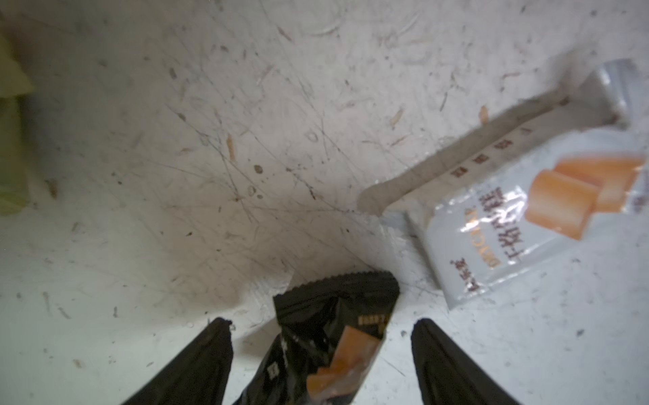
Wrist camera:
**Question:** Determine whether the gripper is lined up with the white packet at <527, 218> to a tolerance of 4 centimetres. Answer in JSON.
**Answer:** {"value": false}

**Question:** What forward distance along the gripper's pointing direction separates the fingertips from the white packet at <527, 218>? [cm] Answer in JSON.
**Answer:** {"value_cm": 0.6}

